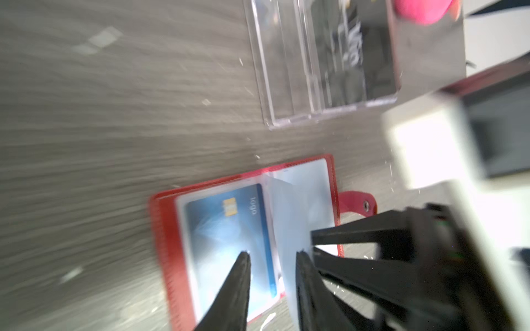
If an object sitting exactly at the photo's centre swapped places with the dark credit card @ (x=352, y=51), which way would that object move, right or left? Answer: right
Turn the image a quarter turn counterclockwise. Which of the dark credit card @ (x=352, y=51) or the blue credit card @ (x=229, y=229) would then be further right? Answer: the blue credit card
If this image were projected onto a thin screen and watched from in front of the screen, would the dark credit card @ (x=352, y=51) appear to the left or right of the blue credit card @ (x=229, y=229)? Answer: right
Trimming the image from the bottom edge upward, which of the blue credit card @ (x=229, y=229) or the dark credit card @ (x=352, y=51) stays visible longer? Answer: the dark credit card
